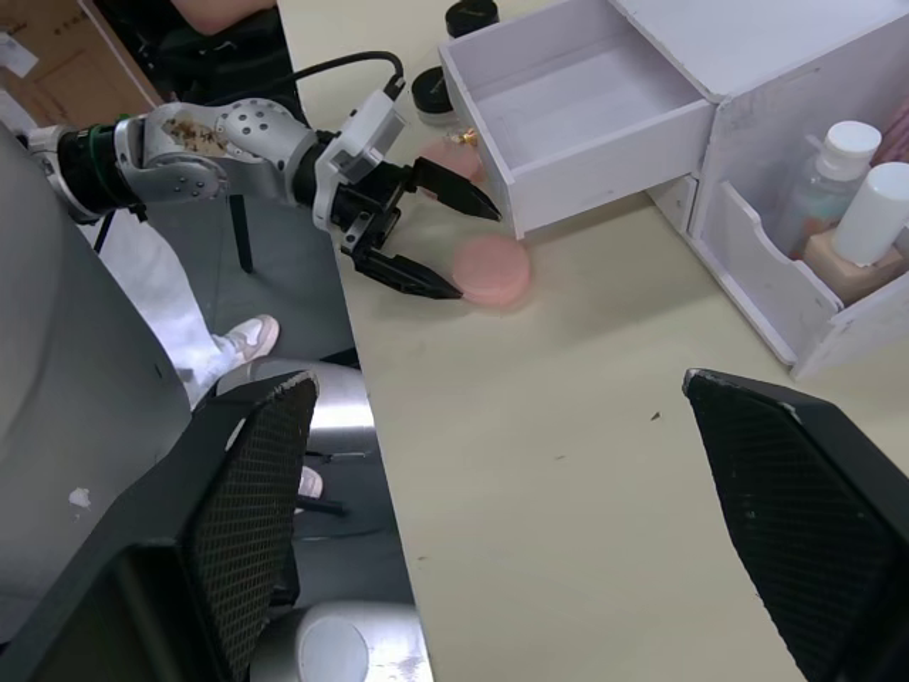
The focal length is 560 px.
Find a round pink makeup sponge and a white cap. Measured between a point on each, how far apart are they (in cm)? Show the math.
Round pink makeup sponge: pixel (490, 270), depth ≈ 39.0 cm
White cap: pixel (850, 142), depth ≈ 25.9 cm
Gap in the image plane ≈ 16.6 cm
Depth gap = 39.0 - 25.9 = 13.1 cm
Distance = √(gap in the image plane² + depth gap²) = √(16.6² + 13.1²) = 21.1 cm
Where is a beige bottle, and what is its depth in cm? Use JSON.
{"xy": [854, 256], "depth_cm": 26.6}
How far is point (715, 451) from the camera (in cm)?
9.6
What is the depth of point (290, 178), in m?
0.38
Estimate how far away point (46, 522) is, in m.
0.25
